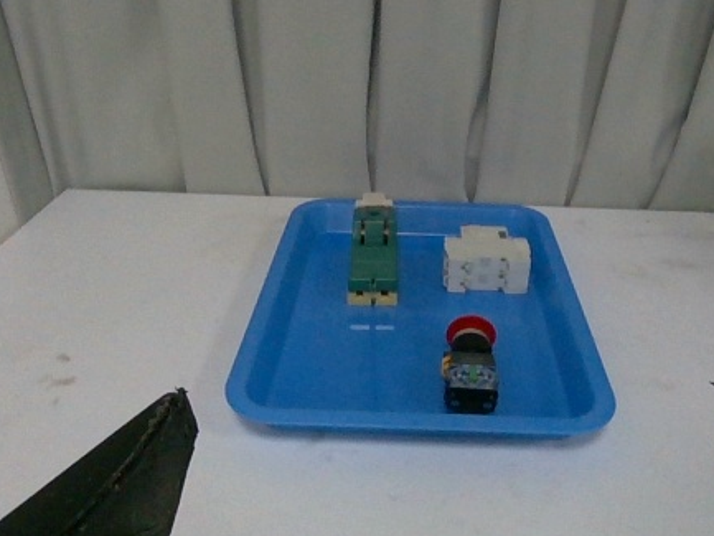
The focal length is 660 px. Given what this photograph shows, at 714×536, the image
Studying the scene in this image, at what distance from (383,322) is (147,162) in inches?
13.90

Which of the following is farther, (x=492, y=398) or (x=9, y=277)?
(x=9, y=277)

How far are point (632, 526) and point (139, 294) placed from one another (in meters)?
0.44

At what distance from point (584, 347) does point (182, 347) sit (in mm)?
312

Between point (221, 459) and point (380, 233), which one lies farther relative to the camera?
point (380, 233)

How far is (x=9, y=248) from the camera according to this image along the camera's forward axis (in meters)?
0.68

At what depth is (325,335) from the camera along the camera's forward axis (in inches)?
21.41

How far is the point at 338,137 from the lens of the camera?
2.288ft

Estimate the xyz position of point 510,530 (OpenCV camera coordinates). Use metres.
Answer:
(0.090, 0.154, 0.383)

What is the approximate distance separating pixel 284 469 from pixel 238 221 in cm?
35.1

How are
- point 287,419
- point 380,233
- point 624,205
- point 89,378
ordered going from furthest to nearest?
point 624,205 → point 380,233 → point 89,378 → point 287,419

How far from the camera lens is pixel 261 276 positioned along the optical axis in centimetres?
62.1

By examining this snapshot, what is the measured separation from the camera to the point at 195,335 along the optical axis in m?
0.55

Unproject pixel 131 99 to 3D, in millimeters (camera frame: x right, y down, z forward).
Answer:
(-235, -175, 695)

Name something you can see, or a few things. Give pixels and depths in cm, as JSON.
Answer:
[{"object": "button", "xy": [472, 368], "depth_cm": 45.8}, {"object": "green block", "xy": [376, 259], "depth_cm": 58.7}, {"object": "tray", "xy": [277, 383], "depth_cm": 49.4}]

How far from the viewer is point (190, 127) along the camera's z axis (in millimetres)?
703

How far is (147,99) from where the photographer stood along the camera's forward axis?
0.69 meters

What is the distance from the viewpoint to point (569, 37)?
0.61 m
